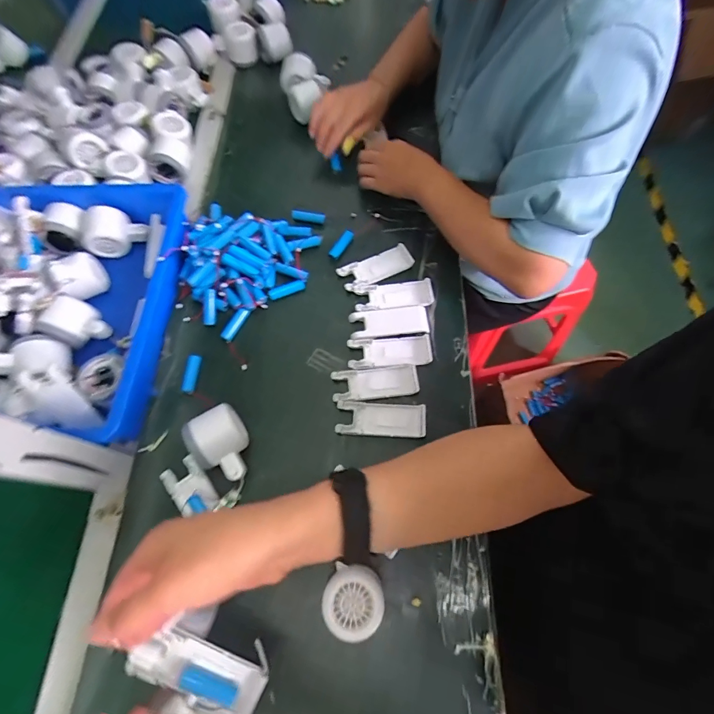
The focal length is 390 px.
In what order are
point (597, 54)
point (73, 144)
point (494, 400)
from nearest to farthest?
point (597, 54) < point (73, 144) < point (494, 400)

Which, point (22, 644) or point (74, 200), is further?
point (22, 644)

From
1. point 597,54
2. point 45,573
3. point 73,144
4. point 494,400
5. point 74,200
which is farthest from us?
point 494,400

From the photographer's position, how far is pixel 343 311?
0.551 m

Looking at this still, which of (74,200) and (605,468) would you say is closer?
(605,468)

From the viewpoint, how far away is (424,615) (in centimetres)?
39.3

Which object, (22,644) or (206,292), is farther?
(22,644)

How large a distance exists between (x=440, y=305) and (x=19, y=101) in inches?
32.94

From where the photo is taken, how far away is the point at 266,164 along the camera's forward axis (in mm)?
657

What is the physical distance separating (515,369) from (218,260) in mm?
945

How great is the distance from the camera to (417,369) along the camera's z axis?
0.501 meters

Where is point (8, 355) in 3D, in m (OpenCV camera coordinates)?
(-0.416, -0.002, 0.465)

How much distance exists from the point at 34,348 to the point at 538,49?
67.9 cm

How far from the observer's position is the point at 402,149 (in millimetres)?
564

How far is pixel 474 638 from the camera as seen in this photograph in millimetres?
389

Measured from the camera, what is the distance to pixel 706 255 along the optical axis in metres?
1.381

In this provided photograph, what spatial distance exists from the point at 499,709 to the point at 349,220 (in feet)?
2.041

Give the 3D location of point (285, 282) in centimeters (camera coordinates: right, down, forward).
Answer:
(-10.4, -10.9, 56.8)

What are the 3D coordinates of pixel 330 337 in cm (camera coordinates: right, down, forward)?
(-3.6, -2.7, 53.7)

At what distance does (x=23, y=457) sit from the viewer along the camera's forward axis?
316mm

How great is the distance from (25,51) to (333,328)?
991 mm

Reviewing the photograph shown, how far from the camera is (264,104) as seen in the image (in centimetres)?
77.3

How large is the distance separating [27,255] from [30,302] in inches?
4.26
